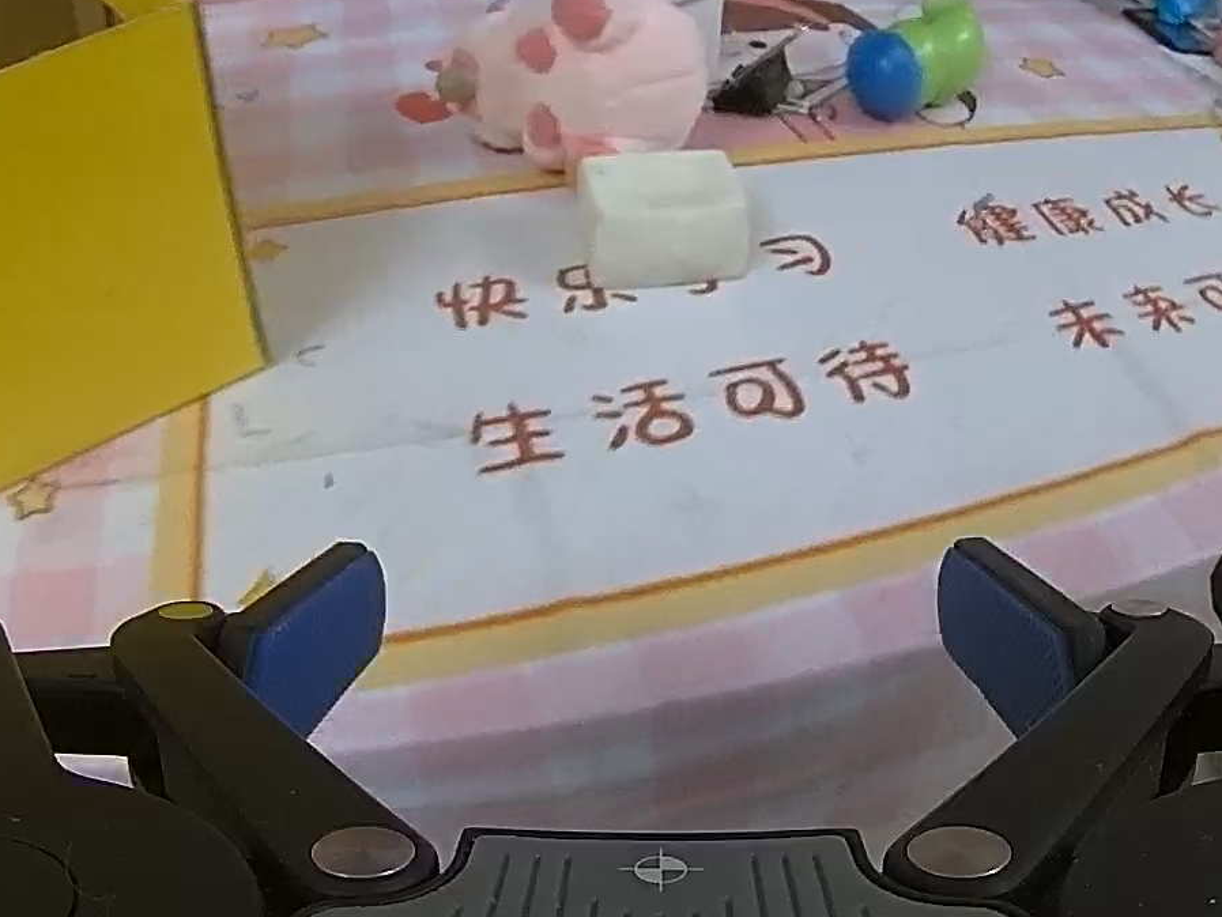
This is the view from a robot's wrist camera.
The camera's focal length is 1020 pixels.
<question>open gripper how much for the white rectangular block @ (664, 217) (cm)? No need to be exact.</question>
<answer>6 centimetres</answer>
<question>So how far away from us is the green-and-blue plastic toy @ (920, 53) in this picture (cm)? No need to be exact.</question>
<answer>43 centimetres</answer>
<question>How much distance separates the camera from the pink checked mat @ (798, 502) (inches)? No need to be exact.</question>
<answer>10 inches</answer>
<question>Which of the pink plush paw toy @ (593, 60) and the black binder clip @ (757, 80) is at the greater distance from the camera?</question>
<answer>the black binder clip</answer>
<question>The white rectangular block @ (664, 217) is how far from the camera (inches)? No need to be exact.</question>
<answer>13 inches</answer>
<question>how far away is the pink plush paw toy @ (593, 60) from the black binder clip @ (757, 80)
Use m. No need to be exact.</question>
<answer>0.10 metres</answer>
